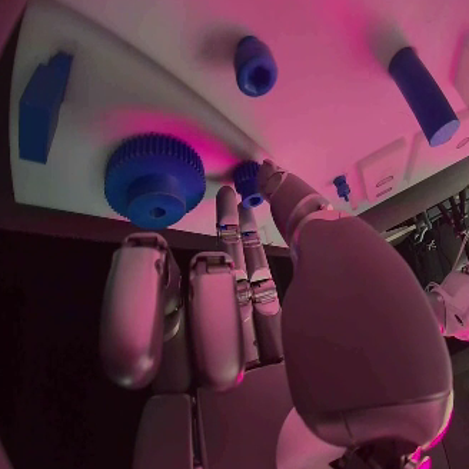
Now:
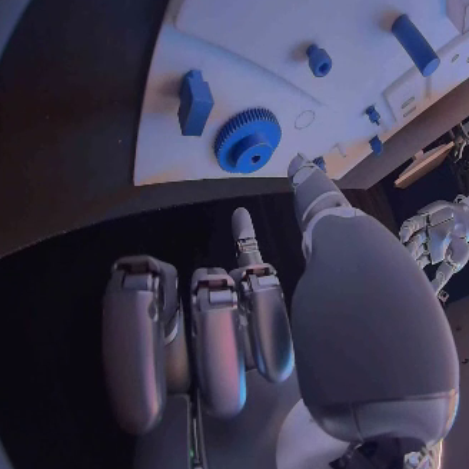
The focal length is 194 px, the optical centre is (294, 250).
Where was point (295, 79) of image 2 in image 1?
[228, 103]
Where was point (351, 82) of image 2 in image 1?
[317, 134]
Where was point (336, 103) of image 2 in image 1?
[294, 160]
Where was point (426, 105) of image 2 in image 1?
[403, 187]
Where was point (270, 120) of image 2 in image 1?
[189, 161]
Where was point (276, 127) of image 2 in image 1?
[197, 175]
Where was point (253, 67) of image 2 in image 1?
[156, 65]
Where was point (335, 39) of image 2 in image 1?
[300, 51]
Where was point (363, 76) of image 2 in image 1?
[337, 131]
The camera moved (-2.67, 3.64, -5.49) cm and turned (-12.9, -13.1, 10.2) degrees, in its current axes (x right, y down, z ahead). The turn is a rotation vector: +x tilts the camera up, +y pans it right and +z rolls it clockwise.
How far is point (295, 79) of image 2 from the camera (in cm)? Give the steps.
Match in image 1: (228, 103)
Lens distortion: too large to triangulate
Depth ~ 12.9 cm
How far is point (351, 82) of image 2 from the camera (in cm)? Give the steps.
Match in image 1: (317, 134)
Lens distortion: too large to triangulate
Depth ~ 15.6 cm
